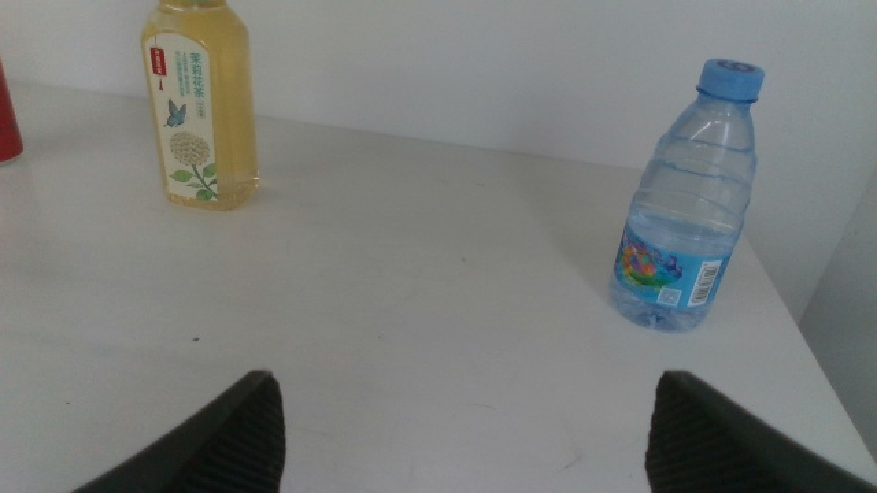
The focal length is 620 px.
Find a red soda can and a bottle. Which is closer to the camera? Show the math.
Red soda can: pixel (10, 137), depth: about 50.0 cm
Bottle: pixel (689, 203), depth: about 35.8 cm
Comparison: 35.8 < 50.0
Closer to the camera: bottle
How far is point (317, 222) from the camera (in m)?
0.48
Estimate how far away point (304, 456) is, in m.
0.29
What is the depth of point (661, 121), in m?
0.60
